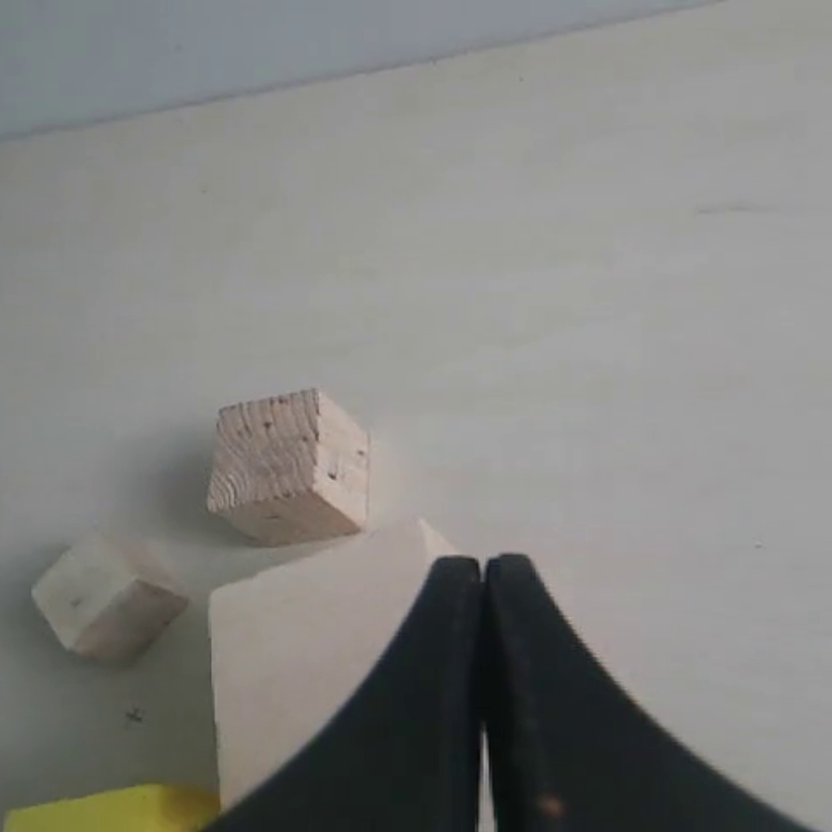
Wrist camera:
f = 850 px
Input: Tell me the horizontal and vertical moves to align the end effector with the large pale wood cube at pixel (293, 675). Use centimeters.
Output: left by 5.7 cm; down by 11.0 cm
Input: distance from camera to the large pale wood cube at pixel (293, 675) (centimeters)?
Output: 27.5 cm
